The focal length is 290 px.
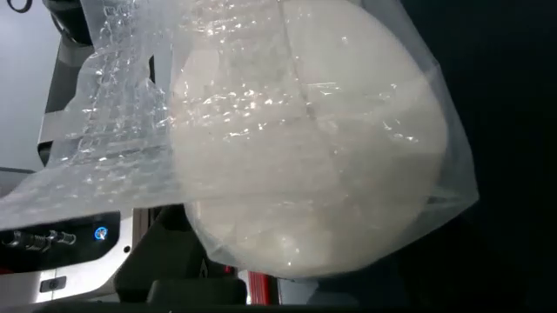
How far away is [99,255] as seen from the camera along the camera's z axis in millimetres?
355

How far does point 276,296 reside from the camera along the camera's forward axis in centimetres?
20.1

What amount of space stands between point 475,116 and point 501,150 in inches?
1.32

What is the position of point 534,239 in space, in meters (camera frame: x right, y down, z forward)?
(0.172, 0.057, 0.185)

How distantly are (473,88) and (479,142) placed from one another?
0.175 feet

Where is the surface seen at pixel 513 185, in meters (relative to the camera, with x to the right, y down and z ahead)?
(0.172, 0.023, 0.202)

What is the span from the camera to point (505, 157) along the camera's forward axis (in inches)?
8.34

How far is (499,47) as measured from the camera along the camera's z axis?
0.801ft

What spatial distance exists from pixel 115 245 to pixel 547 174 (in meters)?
0.435

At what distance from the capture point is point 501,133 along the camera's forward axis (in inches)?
8.63

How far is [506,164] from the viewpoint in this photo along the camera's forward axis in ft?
0.686

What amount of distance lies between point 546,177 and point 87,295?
1.503 feet

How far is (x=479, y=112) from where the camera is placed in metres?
0.231

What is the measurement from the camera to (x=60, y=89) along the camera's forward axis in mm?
449

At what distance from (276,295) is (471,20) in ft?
0.988

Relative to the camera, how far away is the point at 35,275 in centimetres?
33.8

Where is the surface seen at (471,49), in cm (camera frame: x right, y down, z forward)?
(17.9, -9.5, 25.6)
